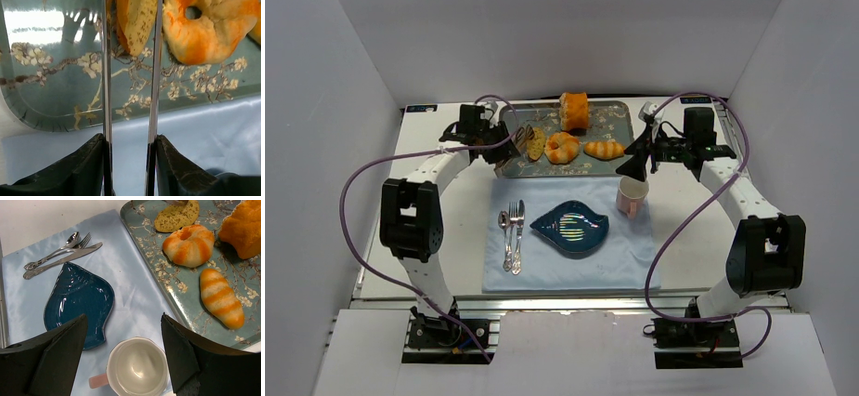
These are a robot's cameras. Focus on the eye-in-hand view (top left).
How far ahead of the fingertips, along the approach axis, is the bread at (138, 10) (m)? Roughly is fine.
0.11 meters.
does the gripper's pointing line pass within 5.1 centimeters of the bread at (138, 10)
Yes.
